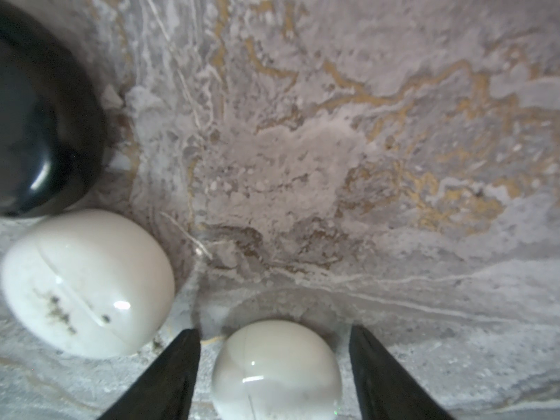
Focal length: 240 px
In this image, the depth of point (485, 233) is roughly 7.6 cm.
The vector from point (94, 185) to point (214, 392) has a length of 7.8 cm.
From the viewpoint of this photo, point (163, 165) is 7.1 cm away.
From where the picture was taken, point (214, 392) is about 8.5 cm away.
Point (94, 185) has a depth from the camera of 7.4 cm.
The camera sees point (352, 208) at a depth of 7.4 cm.
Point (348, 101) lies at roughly 6.3 cm from the camera.
